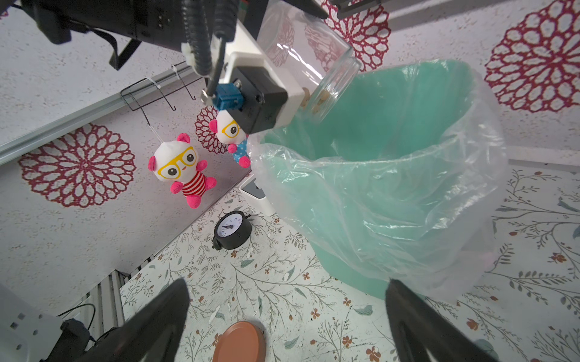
* **TCP correction for the tilted jar at [310, 53]:** 19 millimeters right, 100 millimeters up.
